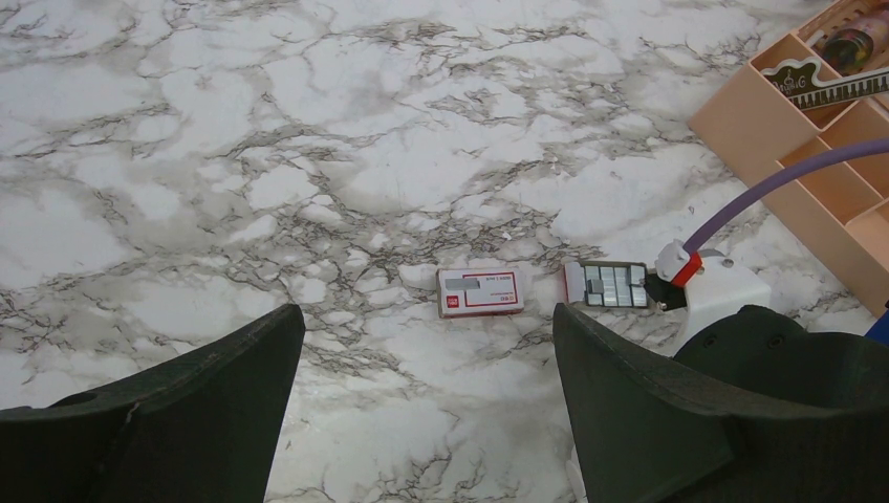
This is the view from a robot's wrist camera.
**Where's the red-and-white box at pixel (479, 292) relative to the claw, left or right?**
right

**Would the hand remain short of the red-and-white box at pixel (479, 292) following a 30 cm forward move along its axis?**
no

